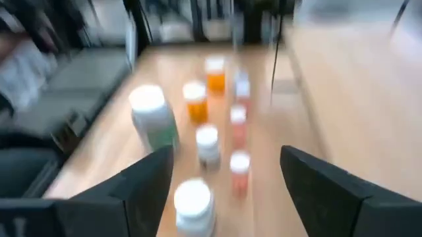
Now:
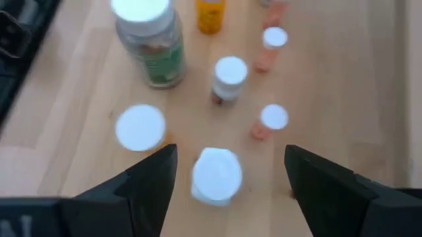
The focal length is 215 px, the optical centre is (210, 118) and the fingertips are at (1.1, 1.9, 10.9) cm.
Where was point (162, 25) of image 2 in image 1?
[162, 112]
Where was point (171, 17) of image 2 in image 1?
[167, 108]
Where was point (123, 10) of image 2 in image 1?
[136, 104]
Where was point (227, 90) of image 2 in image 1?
[206, 150]
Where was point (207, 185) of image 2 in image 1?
[184, 204]
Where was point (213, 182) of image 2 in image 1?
[188, 201]
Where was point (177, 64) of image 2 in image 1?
[172, 138]
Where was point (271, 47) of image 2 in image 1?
[236, 123]
